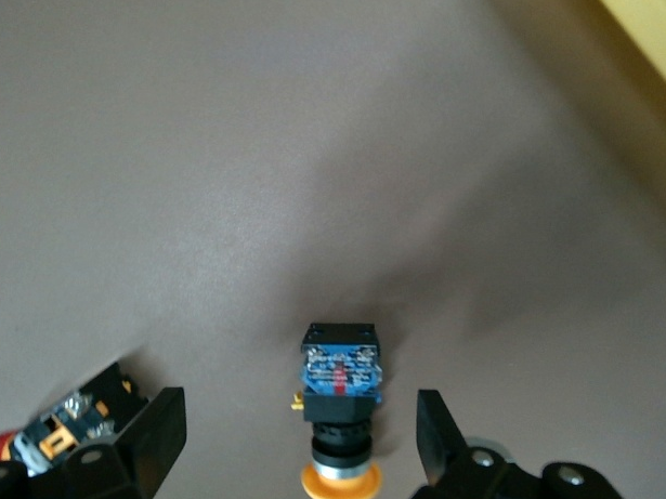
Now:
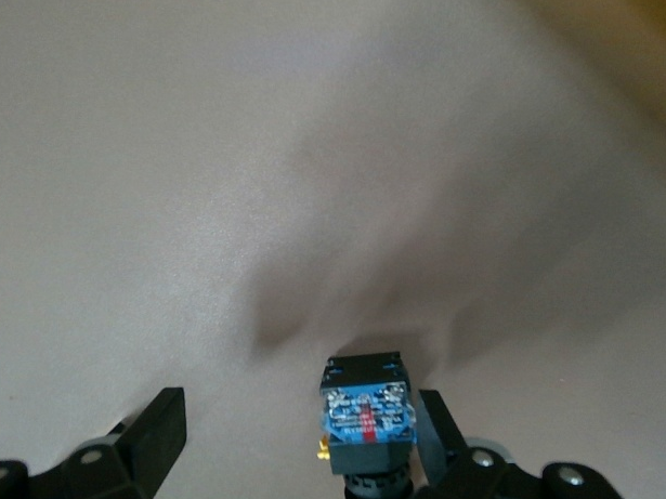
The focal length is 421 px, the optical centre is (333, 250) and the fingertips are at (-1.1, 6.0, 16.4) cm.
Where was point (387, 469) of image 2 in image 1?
[351, 420]
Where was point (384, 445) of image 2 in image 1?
[352, 399]
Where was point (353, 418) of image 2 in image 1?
[327, 372]
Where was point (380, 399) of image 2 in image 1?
[353, 359]
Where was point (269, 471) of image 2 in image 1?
[245, 420]
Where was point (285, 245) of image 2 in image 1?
[285, 218]
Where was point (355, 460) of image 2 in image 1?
[325, 410]
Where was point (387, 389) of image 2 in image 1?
[360, 350]
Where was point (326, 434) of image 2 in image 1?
[302, 387]
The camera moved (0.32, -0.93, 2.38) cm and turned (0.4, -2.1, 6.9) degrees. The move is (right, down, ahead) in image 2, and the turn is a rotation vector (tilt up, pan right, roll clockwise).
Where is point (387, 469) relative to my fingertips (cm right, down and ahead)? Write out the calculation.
Match in image 1: (351, 420)
Lens distortion: small
Without the rotation = (351, 420) rotated by (-0.4, 2.1, -6.9) degrees = (387, 420)
Shift in y = 420 - 469 = -49 px
Pixels from centre = 420 - 250 = 170 px
Depth = (focal length × move down - pixels from centre × move ahead) / shift = (421 × (-0.93) - 170 × 2.38) / (-49) = (-391.53 - 404.6) / (-49) = -796.13 / (-49) = 16.2 cm
Right of the camera = (x - centre x) × depth / focal length = (387 - 333) × 16.2 / 421 = 2.1 cm
Down from the camera = (y - centre y) × depth / focal length = (469 - 250) × 16.2 / 421 = 8.4 cm
Offset = (right, down, depth) - fingertips = (2.1, 8.4, 16.2) - (-1.1, 6.0, 16.4) = (3.2, 2.4, -0.2) cm
Would the fingertips close on that exact spot? no
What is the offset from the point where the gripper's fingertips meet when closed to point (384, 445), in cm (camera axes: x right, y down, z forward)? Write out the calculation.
Match in image 1: (352, 399)
Lens distortion: small
Without the rotation = (352, 399) rotated by (-0.4, 2.1, -6.9) degrees = (386, 398)
Shift in y = 398 - 445 = -47 px
Pixels from centre = 398 - 250 = 148 px
Depth = (focal length × move down - pixels from centre × move ahead) / shift = (421 × (-0.93) - 148 × 2.38) / (-47) = (-391.53 - 352.24) / (-47) = -743.77 / (-47) = 15.8 cm
Right of the camera = (x - centre x) × depth / focal length = (384 - 333) × 15.8 / 421 = 1.9 cm
Down from the camera = (y - centre y) × depth / focal length = (445 - 250) × 15.8 / 421 = 7.3 cm
Offset = (right, down, depth) - fingertips = (1.9, 7.3, 15.8) - (-1.1, 6.0, 16.4) = (3.0, 1.3, -0.6) cm
Would the fingertips close on that exact spot? maybe
